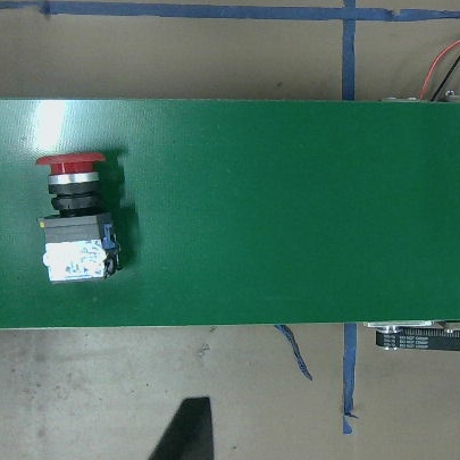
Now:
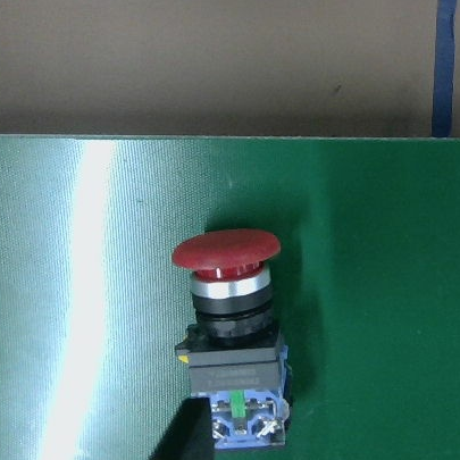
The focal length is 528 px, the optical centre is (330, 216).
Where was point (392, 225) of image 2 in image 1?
[309, 152]
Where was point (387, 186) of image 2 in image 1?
[306, 129]
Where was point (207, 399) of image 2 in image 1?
on the gripper
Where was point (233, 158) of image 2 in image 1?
[214, 112]
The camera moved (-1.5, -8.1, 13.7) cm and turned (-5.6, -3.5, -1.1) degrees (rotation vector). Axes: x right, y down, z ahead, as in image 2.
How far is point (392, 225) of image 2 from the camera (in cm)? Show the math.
Same point in image 1: (309, 152)
Lens distortion: small
Corrected for the turn = (309, 152) rotated by (5.6, 3.5, 1.1) degrees = (343, 99)
Shift in y = 99 − 225 = -126 px
Pixels from centre = 99 − 216 = -117 px
Depth = (focal length × move down − pixels from centre × move ahead) ÷ shift = (528 × (-8.1) − (-117) × 13.7) ÷ (-126) = (-4276.8 − (-1602.9)) ÷ (-126) = -2673.9 ÷ (-126) = 21.2 cm
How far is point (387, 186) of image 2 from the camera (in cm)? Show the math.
Same point in image 1: (306, 129)
Lens distortion: small
Corrected for the turn = (306, 129) rotated by (5.6, 3.5, 1.1) degrees = (340, 75)
Shift in y = 75 − 186 = -111 px
Pixels from centre = 75 − 216 = -141 px
Depth = (focal length × move down − pixels from centre × move ahead) ÷ shift = (528 × (-8.1) − (-141) × 13.7) ÷ (-111) = (-4276.8 − (-1931.7)) ÷ (-111) = -2345.1 ÷ (-111) = 21.1 cm
